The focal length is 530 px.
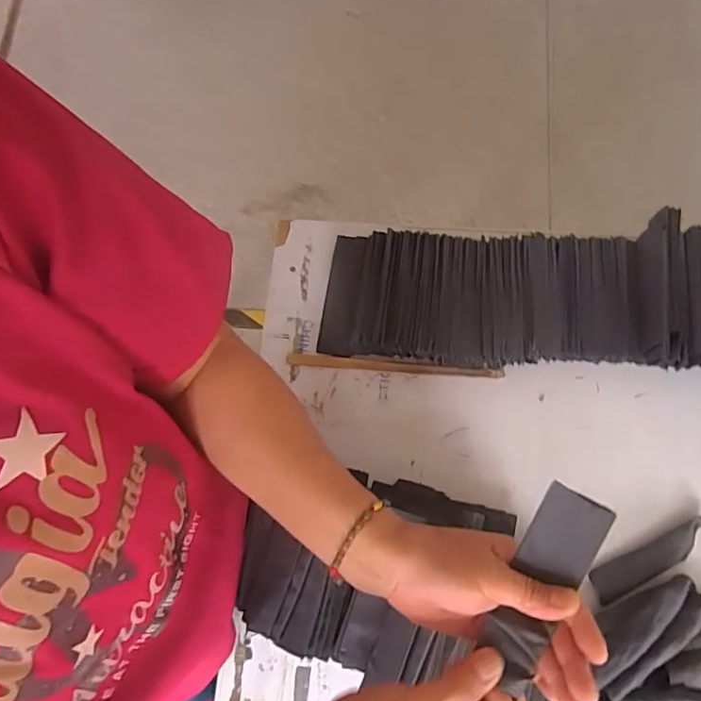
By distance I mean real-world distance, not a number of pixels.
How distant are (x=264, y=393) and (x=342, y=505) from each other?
0.325 feet

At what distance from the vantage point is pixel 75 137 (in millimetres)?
281

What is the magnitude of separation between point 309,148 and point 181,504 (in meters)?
1.84

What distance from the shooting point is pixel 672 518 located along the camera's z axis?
57.8cm

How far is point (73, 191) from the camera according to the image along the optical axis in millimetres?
269

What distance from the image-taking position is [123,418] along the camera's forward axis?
0.987ft

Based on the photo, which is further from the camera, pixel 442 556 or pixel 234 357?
pixel 234 357

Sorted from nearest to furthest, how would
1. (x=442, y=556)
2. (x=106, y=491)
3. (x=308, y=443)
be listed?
(x=106, y=491), (x=442, y=556), (x=308, y=443)

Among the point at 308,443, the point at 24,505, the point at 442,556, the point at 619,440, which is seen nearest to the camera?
the point at 24,505

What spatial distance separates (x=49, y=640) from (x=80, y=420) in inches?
4.20

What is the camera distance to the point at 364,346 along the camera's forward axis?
64.8 centimetres

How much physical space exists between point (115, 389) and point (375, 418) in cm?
40.0

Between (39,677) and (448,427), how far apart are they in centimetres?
46.9

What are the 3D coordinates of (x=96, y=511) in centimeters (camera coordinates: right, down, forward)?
(-12.3, 8.1, 27.5)

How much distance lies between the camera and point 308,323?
702mm

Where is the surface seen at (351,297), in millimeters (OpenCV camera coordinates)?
(6, -63, 660)

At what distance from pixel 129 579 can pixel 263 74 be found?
2.10 metres

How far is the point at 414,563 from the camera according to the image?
0.34m

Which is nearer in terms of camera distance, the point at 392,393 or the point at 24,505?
the point at 24,505

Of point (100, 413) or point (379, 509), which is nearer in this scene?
point (100, 413)

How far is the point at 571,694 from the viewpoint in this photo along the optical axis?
302 mm

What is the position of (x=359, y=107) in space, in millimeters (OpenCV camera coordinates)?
(49, -890, 2005)

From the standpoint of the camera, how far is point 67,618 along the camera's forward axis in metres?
0.27
